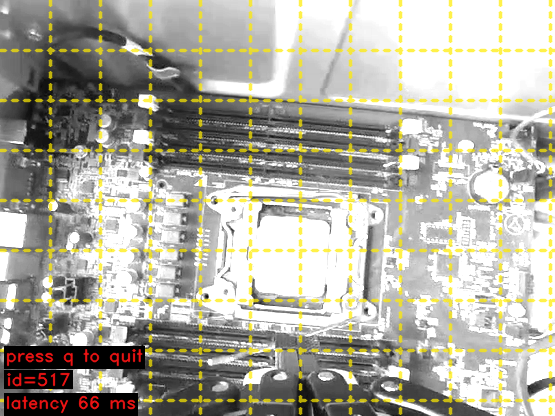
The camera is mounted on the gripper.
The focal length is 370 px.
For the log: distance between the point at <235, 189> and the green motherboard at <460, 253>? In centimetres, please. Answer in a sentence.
It comes to 14.1 centimeters.

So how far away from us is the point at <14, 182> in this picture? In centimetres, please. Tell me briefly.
Looks like 20.5 centimeters.

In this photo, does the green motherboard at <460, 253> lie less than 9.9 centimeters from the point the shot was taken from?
nope

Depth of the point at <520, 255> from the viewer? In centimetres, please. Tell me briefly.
Approximately 22.0 centimeters.

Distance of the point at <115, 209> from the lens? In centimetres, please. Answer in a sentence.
I'd say 21.5 centimeters.

